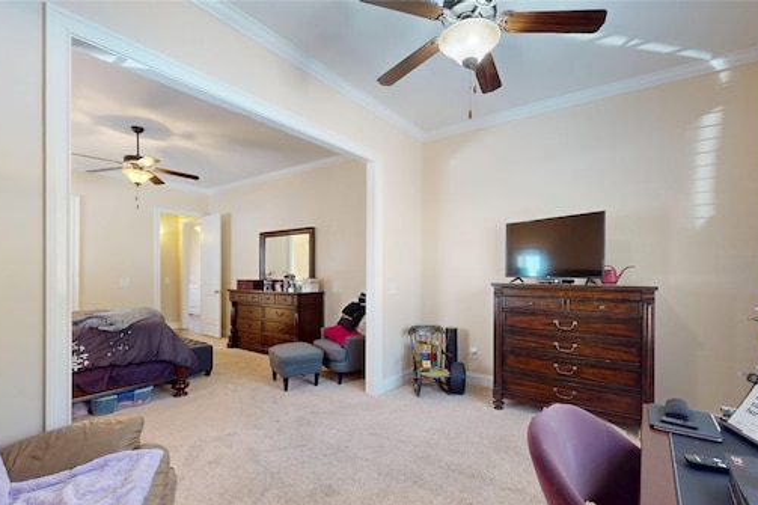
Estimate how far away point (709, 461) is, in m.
0.902
